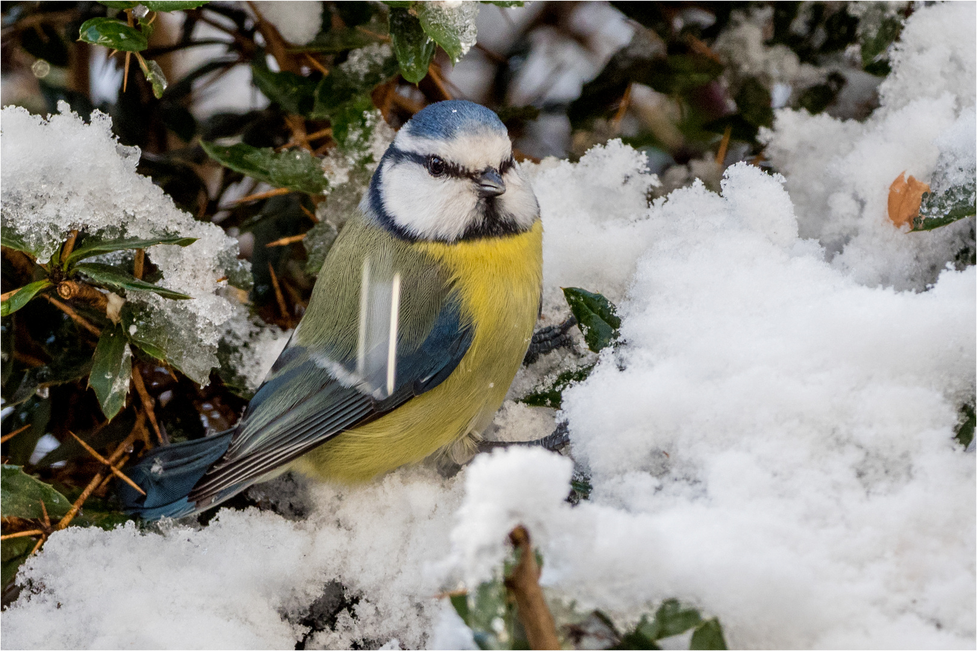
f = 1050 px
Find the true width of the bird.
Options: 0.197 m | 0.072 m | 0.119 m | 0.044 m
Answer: 0.044 m
